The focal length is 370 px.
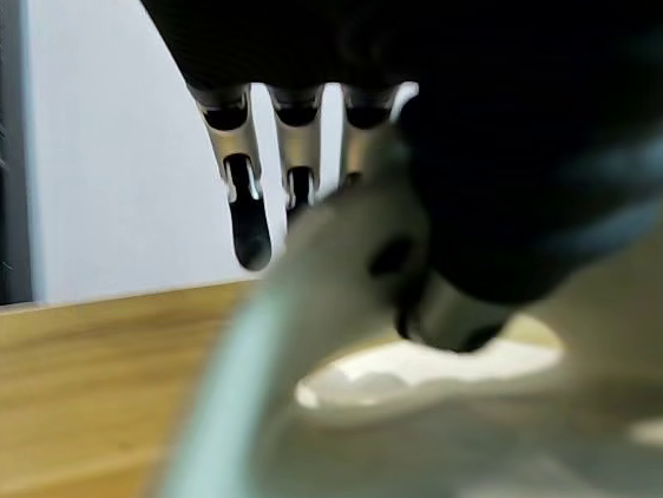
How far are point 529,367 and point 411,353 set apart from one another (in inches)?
1.43

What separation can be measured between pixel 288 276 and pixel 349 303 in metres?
0.015

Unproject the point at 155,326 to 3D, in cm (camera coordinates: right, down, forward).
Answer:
(-5.2, 2.3, 11.2)

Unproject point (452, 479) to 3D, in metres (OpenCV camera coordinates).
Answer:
(0.034, 0.064, 0.098)

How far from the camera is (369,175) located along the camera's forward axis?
2.62 inches

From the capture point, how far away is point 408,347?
12.0cm

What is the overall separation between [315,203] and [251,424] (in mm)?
55

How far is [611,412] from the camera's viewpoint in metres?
0.100

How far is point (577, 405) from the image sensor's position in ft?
0.340

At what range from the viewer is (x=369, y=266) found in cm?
7.4

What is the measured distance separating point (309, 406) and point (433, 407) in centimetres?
3.7

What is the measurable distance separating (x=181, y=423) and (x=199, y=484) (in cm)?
2.4

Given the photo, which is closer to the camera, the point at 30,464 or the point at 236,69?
the point at 236,69

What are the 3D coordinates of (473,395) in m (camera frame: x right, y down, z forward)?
(0.044, 0.045, 0.110)

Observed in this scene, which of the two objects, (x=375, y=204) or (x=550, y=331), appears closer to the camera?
(x=375, y=204)

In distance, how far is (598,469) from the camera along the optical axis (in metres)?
0.092

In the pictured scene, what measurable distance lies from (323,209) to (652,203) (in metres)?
0.049

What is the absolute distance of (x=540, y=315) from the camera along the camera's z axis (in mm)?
101

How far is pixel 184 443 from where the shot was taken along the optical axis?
0.090m

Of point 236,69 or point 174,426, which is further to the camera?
point 174,426

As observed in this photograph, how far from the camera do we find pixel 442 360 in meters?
0.117
